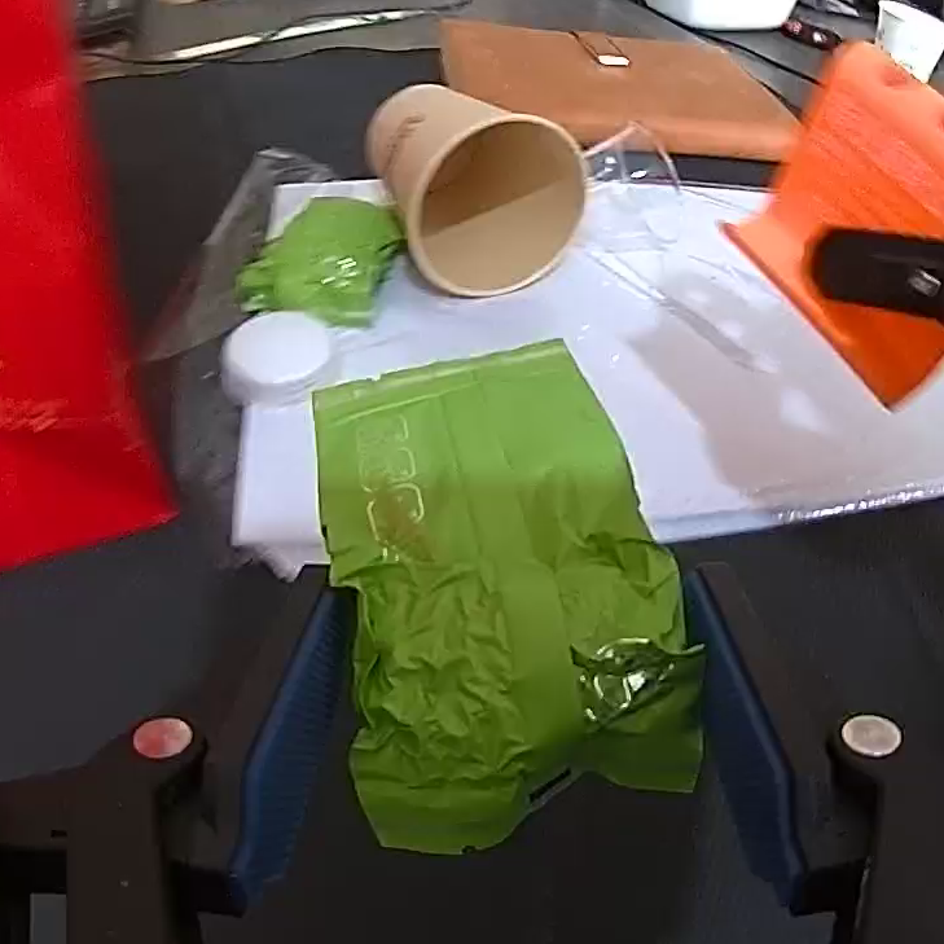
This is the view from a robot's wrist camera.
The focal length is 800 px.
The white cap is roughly 1.5 inches across.
